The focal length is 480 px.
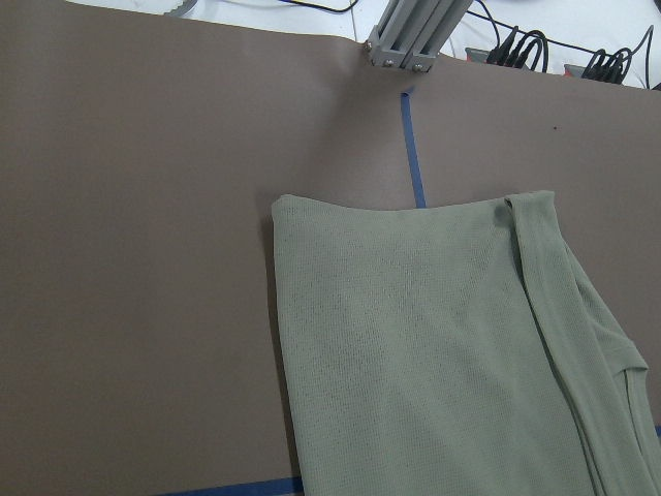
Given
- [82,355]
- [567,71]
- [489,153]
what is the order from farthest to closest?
[567,71] > [489,153] > [82,355]

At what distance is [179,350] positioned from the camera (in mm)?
339

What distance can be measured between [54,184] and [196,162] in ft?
0.346

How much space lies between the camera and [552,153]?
0.523 m

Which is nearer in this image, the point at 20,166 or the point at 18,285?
the point at 18,285

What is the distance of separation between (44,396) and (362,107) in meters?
0.354

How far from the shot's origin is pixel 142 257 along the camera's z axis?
355 millimetres

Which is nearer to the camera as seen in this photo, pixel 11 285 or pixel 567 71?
pixel 11 285

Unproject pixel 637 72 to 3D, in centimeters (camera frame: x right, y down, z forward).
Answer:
(51.1, -29.7, 79.6)

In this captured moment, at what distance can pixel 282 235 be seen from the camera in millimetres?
393

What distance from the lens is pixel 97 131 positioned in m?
0.381

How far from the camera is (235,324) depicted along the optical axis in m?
0.357

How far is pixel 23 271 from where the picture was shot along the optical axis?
0.329 meters

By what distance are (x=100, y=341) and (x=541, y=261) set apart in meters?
0.386

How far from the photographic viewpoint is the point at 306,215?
0.406 meters

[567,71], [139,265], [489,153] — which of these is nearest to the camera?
[139,265]

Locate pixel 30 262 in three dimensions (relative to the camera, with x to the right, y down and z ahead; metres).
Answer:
(-0.208, 0.008, 0.332)

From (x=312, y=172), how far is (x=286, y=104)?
72mm

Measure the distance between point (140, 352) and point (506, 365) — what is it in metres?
0.292

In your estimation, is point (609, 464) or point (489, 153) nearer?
point (609, 464)

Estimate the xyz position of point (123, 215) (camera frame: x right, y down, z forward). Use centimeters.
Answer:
(-15.7, -2.7, 36.3)

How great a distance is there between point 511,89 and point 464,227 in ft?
0.655

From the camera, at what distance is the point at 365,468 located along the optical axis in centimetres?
34.3
